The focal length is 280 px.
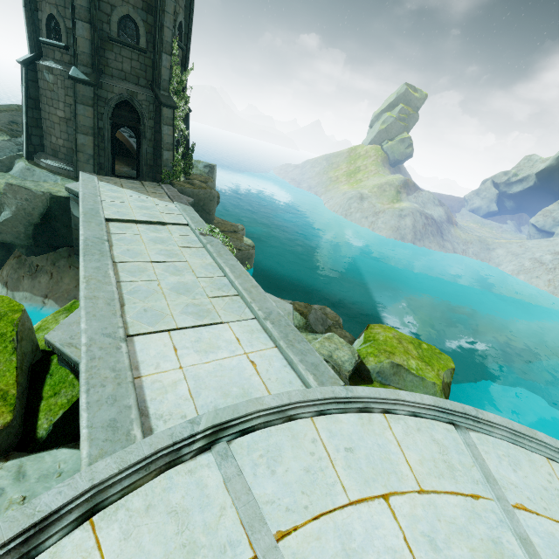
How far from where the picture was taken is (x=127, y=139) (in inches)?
682

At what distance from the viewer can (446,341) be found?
101 feet

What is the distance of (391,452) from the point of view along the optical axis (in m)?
4.52

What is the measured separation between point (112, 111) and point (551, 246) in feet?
182

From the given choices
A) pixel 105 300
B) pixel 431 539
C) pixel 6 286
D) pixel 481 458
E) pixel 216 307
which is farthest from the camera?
pixel 6 286

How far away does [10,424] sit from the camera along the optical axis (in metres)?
4.11

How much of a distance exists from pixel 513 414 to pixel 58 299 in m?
23.2

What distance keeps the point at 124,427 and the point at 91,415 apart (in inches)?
18.9

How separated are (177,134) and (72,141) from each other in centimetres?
525

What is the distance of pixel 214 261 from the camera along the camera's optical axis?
29.4ft

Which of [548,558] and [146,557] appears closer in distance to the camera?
[146,557]

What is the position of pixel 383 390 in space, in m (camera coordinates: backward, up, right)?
(-5.45, -2.17, 2.03)

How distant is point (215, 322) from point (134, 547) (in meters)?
3.89

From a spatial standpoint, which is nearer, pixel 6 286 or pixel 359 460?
pixel 359 460

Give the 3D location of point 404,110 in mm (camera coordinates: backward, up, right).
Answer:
(-62438, 37755, 27999)

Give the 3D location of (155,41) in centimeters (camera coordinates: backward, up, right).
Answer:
(-1284, 1094, -572)

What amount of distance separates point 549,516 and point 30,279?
17372 millimetres

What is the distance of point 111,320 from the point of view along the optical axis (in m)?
5.29

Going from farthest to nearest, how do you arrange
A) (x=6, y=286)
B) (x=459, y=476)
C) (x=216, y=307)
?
1. (x=6, y=286)
2. (x=216, y=307)
3. (x=459, y=476)

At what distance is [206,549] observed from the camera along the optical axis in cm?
296

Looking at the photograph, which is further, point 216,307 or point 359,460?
point 216,307

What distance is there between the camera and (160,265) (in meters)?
7.93

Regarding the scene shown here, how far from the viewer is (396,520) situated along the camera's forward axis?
12.0 feet
